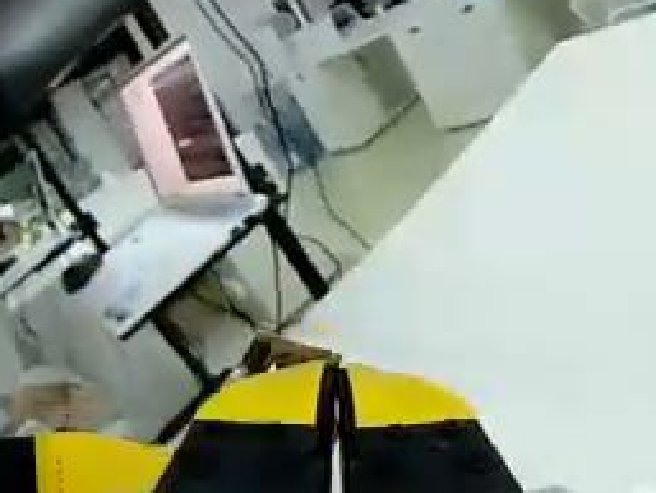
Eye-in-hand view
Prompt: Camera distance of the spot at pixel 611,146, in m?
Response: 0.59 m

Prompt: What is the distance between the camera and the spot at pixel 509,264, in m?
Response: 0.53 m

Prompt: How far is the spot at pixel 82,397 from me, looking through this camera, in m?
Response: 1.56 m

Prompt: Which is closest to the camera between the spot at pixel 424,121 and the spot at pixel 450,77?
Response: the spot at pixel 450,77

